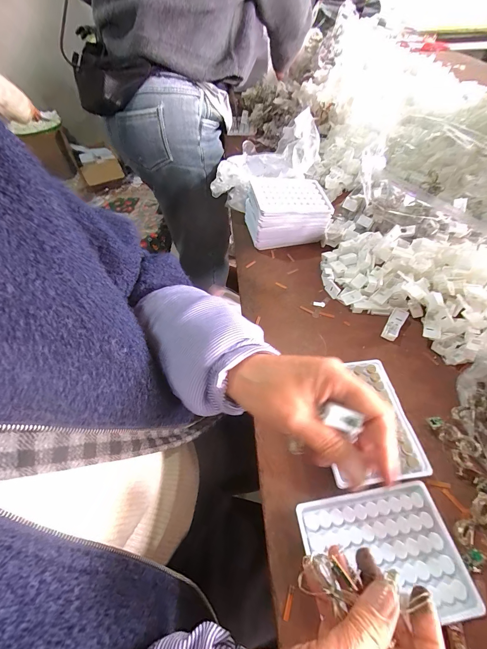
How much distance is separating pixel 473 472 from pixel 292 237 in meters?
0.405

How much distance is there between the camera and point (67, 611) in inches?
6.68

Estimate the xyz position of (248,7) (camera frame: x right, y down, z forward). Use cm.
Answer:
(1.2, -75.3, 65.7)

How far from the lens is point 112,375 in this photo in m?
0.223

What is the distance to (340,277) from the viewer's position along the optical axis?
0.445m

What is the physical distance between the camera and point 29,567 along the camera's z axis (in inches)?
6.51

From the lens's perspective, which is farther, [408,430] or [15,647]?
[408,430]

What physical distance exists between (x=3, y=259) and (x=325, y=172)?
685 millimetres

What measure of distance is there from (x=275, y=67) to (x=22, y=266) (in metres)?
1.213

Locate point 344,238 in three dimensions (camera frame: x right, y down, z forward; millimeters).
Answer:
(183, -156, 503)

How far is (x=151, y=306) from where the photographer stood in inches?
11.59

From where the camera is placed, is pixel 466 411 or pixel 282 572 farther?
pixel 466 411

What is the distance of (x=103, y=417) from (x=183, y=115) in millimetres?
712

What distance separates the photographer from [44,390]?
0.184 m

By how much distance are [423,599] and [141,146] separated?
0.877 metres

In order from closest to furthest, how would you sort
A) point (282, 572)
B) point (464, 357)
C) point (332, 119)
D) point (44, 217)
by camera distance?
1. point (44, 217)
2. point (282, 572)
3. point (464, 357)
4. point (332, 119)

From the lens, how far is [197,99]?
642mm

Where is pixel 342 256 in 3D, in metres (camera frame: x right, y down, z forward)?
(0.168, -0.116, 0.471)

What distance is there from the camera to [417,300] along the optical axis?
400 mm

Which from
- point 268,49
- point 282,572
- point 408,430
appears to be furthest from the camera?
point 268,49

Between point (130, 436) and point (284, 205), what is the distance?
402mm

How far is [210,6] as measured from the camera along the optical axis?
59.7 cm

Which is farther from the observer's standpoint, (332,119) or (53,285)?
(332,119)
